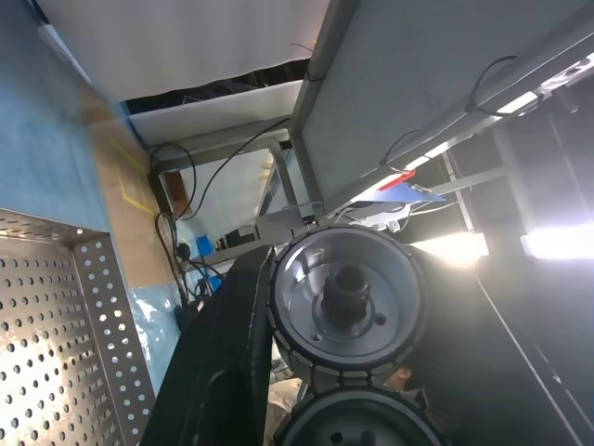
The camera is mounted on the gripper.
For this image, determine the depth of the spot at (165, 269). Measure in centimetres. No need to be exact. Depth: 77 cm.
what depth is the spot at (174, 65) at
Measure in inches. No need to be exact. Depth: 25 in.
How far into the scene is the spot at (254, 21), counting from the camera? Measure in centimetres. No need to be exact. Around 60 cm.
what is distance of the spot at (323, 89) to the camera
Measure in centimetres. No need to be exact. Around 76 cm.
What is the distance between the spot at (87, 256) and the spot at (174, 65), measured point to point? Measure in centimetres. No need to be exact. ~41 cm
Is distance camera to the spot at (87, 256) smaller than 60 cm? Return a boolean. true
